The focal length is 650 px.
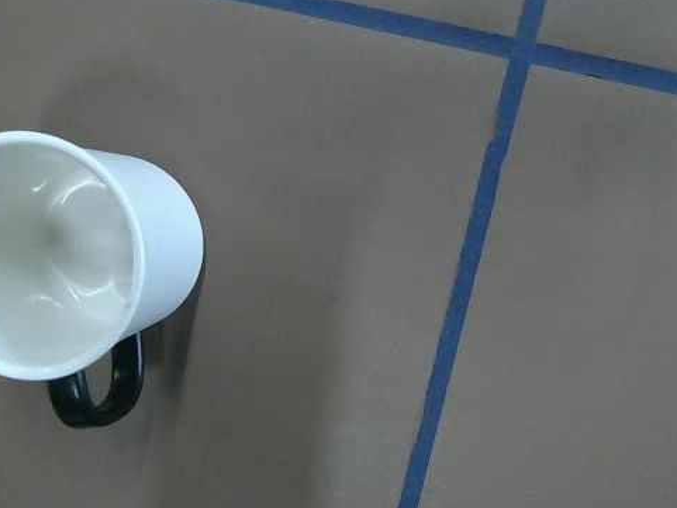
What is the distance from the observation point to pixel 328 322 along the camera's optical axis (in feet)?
1.095

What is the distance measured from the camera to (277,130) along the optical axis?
328 mm

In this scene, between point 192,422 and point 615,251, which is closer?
point 615,251

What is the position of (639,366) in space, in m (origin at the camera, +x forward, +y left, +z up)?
(0.316, -0.149, -0.056)

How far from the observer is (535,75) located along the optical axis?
0.310 m

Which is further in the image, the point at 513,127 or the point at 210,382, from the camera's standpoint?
the point at 210,382

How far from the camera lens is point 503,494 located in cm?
33.0

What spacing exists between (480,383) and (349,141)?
13.9 cm

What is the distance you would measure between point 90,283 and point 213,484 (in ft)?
0.407

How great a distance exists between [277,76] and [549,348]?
0.628 feet

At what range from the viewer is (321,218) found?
1.081 ft

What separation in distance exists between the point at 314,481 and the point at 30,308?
0.541 feet

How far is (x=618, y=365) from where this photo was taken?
12.47 inches

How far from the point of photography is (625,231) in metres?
0.311

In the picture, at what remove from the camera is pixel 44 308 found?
32.1 centimetres

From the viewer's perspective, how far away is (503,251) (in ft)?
1.047

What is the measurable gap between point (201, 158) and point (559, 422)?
0.739 ft

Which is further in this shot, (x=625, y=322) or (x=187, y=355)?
(x=187, y=355)

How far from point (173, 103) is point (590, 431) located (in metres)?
0.268

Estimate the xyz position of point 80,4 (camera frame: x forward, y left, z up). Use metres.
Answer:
(0.335, 0.129, 0.125)

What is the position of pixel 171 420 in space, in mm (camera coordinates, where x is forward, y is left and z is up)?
(349, 89, -88)
